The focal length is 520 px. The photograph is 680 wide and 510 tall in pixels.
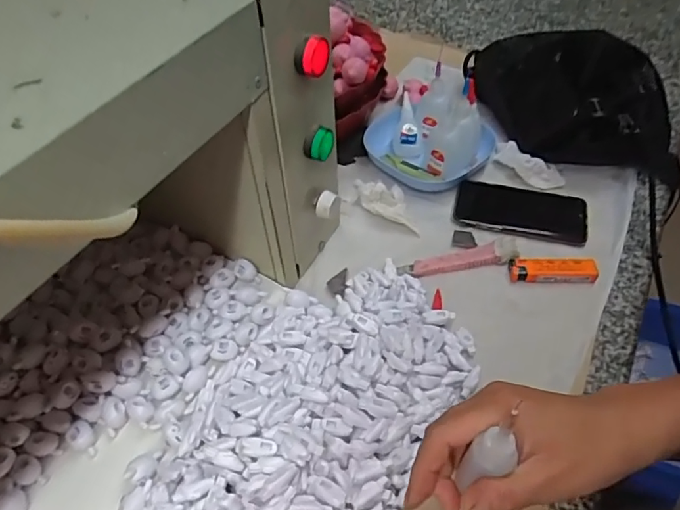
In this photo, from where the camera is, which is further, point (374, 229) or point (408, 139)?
point (408, 139)

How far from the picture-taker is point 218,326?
44.5cm

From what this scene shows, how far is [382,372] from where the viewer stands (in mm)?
417

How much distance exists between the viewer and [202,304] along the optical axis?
1.537 ft

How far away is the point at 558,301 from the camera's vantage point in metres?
0.494

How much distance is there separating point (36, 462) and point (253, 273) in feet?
0.735

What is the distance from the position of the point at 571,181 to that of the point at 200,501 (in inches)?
19.26

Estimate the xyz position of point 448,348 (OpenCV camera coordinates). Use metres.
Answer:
(0.094, 0.082, 0.452)

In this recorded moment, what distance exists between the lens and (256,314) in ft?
1.495

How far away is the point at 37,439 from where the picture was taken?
391 millimetres

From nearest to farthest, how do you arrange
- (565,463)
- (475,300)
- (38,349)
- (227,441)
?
(565,463) < (227,441) < (38,349) < (475,300)

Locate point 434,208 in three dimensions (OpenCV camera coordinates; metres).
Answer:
(0.104, -0.051, 0.571)

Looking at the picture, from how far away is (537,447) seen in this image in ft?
0.926

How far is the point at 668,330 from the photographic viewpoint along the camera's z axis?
47.02 inches

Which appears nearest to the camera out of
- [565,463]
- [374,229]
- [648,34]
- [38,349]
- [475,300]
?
[565,463]

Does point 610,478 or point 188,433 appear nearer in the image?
point 610,478

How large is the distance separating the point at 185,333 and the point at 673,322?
3.827ft

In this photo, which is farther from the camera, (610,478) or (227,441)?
(227,441)

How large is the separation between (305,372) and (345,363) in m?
0.033

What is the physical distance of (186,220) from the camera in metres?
0.510

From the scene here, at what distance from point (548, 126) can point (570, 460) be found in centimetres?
41.3

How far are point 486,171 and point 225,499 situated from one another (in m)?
0.434

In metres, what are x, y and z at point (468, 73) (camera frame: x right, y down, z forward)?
(0.166, -0.234, 0.670)
